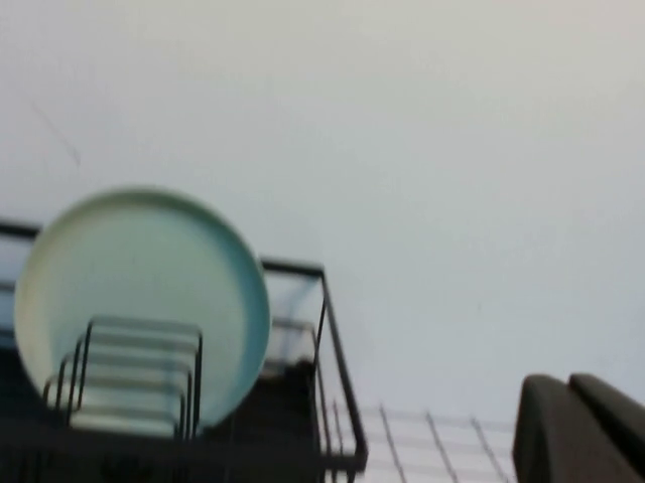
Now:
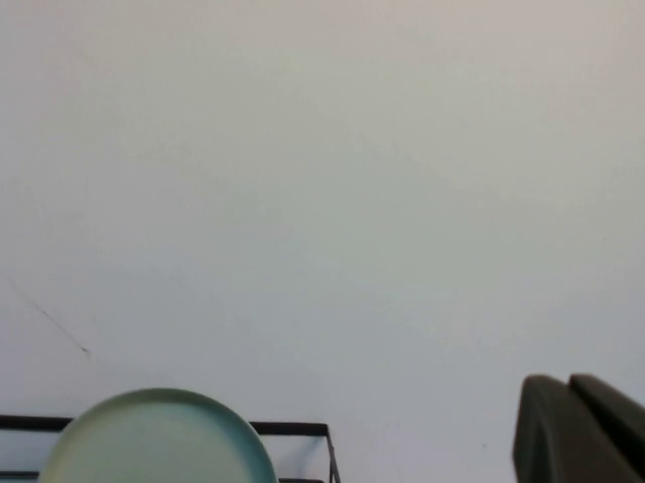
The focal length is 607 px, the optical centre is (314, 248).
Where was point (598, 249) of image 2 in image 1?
[625, 119]
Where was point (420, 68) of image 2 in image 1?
out of view
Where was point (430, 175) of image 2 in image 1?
[462, 14]
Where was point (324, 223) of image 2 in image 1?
[338, 55]
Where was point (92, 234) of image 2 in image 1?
[81, 35]
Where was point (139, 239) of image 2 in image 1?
[133, 47]
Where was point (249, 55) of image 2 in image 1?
out of view
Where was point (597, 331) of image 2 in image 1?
[607, 206]
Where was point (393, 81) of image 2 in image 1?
out of view
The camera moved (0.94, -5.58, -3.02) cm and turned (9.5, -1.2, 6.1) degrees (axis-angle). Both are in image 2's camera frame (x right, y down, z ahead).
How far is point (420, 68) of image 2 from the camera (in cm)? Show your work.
Match in image 1: out of view, so can't triangulate
Depth ≈ 58.2 cm
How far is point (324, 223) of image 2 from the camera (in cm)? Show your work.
Match in image 1: (338, 55)
Lens distortion: small
Corrected for the turn = (338, 55) rotated by (-9.5, 1.2, -6.1) degrees = (335, 159)
Shift in y = 159 - 223 = -64 px
Pixels from centre = 159 - 248 = -89 px
Depth = (focal length · move down - pixels from centre · move ahead) / shift = (607 · (-5.58) - (-89) · (-3.02)) / (-64) = (-3387.06 - 268.78) / (-64) = -3655.84 / (-64) = 57.1 cm
